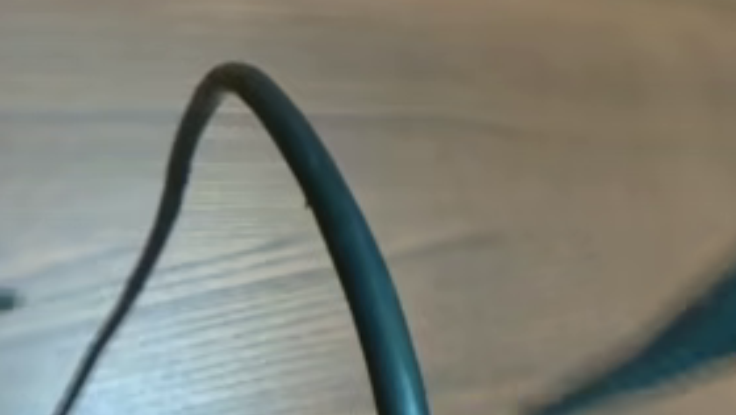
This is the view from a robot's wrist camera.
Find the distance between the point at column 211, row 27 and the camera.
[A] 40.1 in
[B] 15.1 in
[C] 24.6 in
[C] 24.6 in

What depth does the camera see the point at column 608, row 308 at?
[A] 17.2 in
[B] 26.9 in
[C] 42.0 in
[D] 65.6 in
[B] 26.9 in

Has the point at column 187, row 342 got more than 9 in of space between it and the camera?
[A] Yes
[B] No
[A] Yes

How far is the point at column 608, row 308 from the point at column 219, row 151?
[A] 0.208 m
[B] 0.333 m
[B] 0.333 m

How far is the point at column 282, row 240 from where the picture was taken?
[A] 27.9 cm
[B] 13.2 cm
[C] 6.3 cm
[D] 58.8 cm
[D] 58.8 cm

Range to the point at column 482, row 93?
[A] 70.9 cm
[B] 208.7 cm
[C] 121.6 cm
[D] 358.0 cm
[A] 70.9 cm

